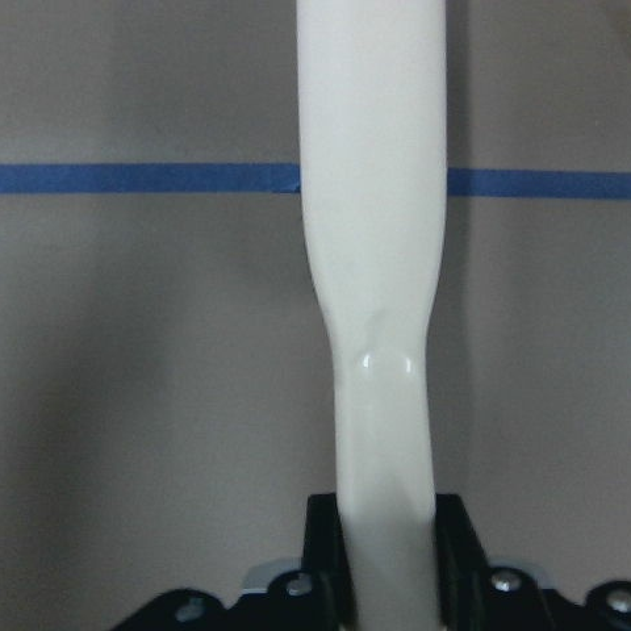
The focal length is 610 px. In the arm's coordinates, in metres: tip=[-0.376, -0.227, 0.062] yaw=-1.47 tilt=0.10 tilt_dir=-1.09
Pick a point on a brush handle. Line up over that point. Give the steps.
Brush handle: pixel (372, 55)
Going straight down, the gripper lands at: (383, 536)
Error right in the image ~ -0.002 m
Error up in the image ~ 0.121 m
Image right, in the arm's axes = (cos(yaw), sin(yaw)) = (cos(-1.47), sin(-1.47)) = (0.101, -0.995)
Image up, in the arm's axes = (-sin(yaw), cos(yaw)) = (0.995, 0.101)
Move = error right * image right + error up * image up = -0.002 * (0.101, -0.995) + 0.121 * (0.995, 0.101) = (0.120, 0.014) m
Goal = tip + move = (-0.376, -0.227) + (0.120, 0.014) = (-0.256, -0.213) m
Length of the move = sqrt(0.120**2 + 0.014**2) = 0.121 m
Lined up before moving (within 0.02 m)? 0.121 >= 0.02, so no
